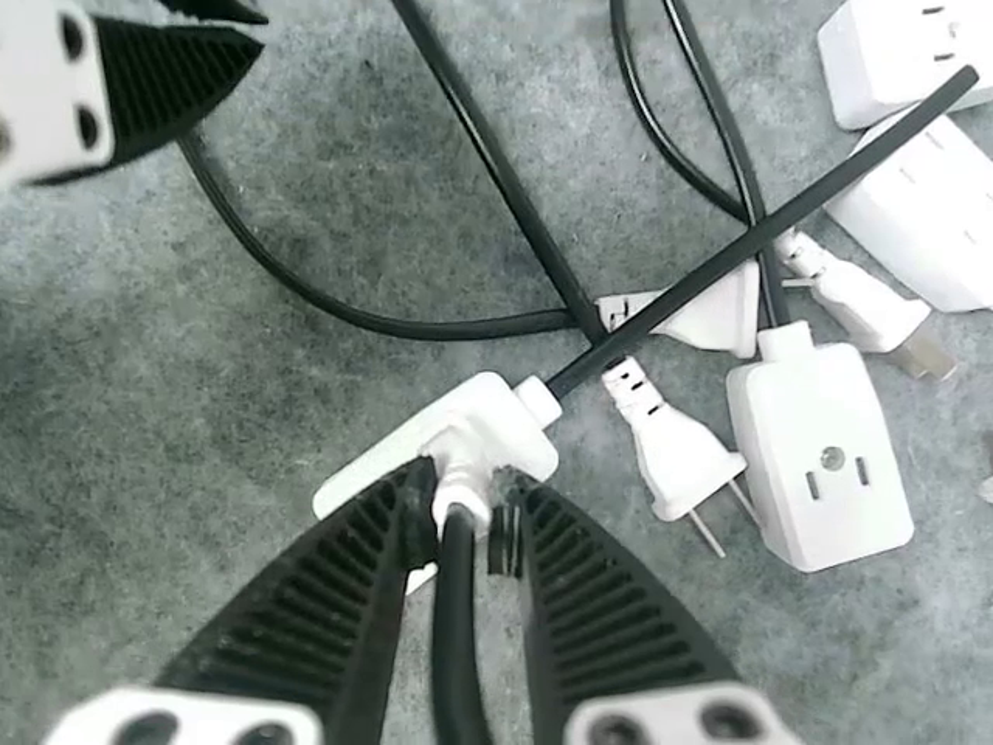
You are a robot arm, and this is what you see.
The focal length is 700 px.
(1) Given the white plug, is the plugs left or right of it in the image?
[A] left [B] right
Solution: [B]
(2) in the frame, does the white plug sit left or right of the socket?
[A] left [B] right
Solution: [A]
(3) Would the gripper, opening to 6.4 cm, be wide enough for the socket?
[A] No [B] Yes
Solution: [B]
